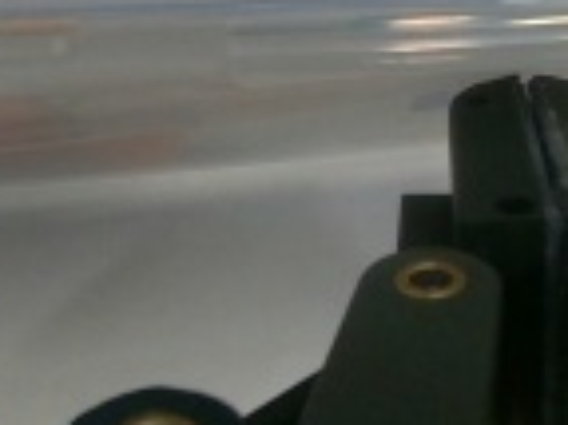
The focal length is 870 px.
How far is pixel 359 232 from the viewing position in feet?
0.412

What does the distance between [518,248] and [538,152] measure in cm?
1.7

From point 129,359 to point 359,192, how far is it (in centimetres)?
3.9

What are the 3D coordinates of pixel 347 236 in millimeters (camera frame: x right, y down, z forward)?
(9, 3, 125)

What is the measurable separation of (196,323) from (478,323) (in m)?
0.062

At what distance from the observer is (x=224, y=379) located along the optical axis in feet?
0.373

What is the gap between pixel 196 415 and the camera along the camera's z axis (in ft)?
0.221

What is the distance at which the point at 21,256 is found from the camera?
124 millimetres

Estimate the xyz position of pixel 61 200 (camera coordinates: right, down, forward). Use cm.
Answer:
(-2.8, -0.2, 11.9)

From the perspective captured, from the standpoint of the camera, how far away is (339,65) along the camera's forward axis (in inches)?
4.89

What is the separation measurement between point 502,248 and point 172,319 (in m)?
0.057

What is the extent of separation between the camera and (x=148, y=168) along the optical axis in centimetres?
12.7

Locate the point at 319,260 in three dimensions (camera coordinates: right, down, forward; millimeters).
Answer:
(5, 7, 122)

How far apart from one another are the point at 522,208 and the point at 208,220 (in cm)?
5.7

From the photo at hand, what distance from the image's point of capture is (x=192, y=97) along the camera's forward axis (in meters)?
0.125

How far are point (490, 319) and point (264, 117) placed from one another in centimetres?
6.2

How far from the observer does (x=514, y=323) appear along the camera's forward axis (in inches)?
3.31

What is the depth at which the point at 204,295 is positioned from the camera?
0.130 m
